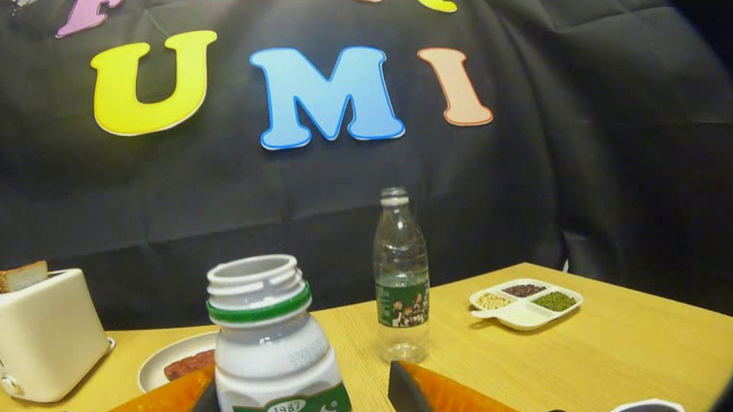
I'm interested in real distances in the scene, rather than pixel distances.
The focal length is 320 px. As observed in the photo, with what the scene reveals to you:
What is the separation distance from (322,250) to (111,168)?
50.5 centimetres

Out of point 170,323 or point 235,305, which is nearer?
point 235,305

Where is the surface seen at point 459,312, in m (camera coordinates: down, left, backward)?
(0.197, -0.161, -0.490)

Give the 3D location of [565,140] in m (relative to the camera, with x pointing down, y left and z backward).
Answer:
(-0.257, -0.638, -0.844)

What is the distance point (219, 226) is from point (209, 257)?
76mm

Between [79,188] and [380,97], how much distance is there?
0.727 metres

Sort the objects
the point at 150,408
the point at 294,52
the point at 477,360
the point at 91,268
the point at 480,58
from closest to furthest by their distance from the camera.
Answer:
the point at 150,408 < the point at 477,360 < the point at 91,268 < the point at 294,52 < the point at 480,58

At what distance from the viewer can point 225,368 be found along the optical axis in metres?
0.089

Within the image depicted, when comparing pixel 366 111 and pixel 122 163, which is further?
pixel 366 111

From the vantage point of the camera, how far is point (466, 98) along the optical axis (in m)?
0.820

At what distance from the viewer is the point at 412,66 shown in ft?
2.531

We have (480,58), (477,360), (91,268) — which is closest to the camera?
(477,360)

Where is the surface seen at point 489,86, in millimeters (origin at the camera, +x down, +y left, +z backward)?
(-418, -382, -853)

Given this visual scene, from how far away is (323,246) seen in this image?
0.665 meters

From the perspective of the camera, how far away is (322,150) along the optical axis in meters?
0.677

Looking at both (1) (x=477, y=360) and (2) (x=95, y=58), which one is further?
(2) (x=95, y=58)

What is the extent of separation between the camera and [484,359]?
1.058 feet

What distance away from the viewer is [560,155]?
869 millimetres

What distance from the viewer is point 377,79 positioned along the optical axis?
735mm

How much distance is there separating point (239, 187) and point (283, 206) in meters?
0.102

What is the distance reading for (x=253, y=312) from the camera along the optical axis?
9.1 centimetres

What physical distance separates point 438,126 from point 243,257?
0.590 m

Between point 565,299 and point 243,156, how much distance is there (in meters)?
0.670
